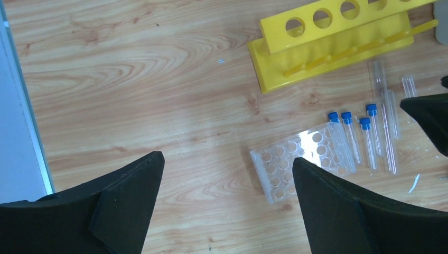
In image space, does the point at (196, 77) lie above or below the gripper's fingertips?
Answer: above
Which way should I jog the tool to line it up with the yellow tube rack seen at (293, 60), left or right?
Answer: right
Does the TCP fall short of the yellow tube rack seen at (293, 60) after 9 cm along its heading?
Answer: yes
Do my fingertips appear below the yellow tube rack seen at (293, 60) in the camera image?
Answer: yes
